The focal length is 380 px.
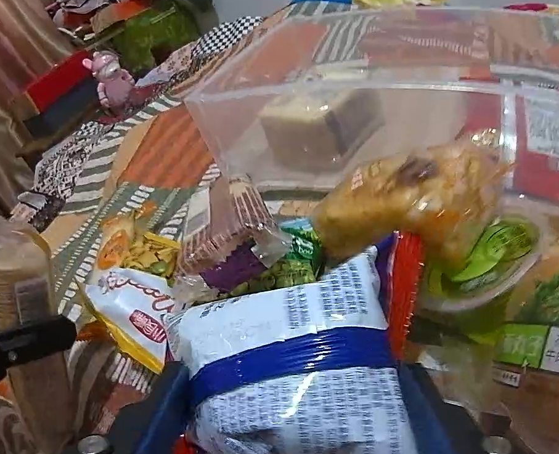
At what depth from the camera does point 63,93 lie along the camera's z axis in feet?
3.348

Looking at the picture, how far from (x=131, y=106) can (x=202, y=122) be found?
971mm

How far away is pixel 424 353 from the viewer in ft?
0.443

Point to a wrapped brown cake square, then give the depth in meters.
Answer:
(322,121), 0.193 meters

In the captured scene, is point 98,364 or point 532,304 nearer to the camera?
point 532,304

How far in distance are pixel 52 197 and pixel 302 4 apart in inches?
27.95

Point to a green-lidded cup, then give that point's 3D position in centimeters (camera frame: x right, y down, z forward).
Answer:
(493, 249), at (7.2, 0.6, 11.5)

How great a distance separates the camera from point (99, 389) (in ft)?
0.610

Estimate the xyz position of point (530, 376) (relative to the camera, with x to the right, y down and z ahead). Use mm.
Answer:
(63, 35, 74)

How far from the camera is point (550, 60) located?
0.235 meters

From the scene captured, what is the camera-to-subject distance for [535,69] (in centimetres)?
26.6

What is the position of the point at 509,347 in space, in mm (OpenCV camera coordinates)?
(62, 30, 85)

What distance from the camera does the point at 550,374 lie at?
0.068 meters

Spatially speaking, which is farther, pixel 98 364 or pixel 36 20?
pixel 36 20

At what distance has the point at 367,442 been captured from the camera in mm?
79

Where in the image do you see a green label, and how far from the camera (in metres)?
(522, 345), 0.080 metres

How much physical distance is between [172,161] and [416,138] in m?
0.240

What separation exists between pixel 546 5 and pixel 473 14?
53.4 cm

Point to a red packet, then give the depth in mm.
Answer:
(550,139), 139 mm

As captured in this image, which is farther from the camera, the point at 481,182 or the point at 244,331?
the point at 481,182

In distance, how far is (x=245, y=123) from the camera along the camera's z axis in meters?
0.215
